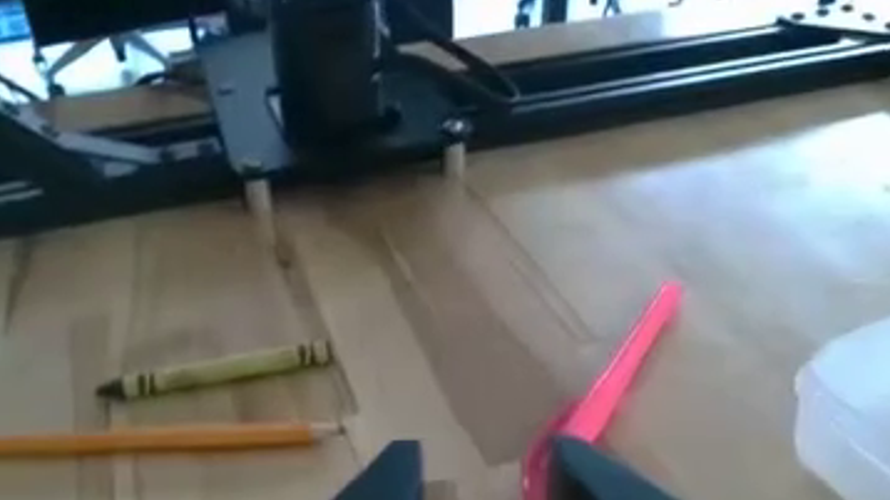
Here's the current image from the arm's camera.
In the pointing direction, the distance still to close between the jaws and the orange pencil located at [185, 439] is 0.15 metres.
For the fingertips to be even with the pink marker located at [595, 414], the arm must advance 0.15 metres.
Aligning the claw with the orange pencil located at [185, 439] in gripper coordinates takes 0.08 metres left and 0.08 metres down.
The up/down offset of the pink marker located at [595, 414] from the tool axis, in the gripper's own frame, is 0.07 metres down.
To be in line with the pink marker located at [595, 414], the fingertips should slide 0.06 metres right.
